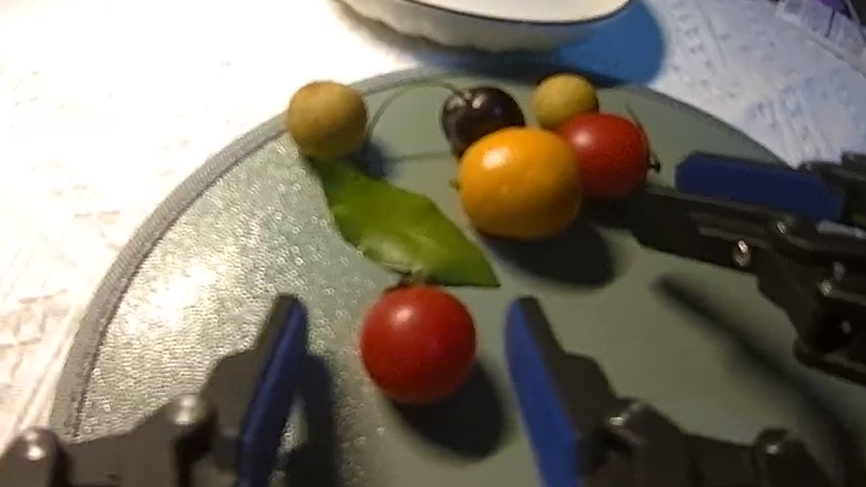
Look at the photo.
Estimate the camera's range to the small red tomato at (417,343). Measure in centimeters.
Around 10.9 cm.
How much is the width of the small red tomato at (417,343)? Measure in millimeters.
The small red tomato at (417,343): about 26 mm.
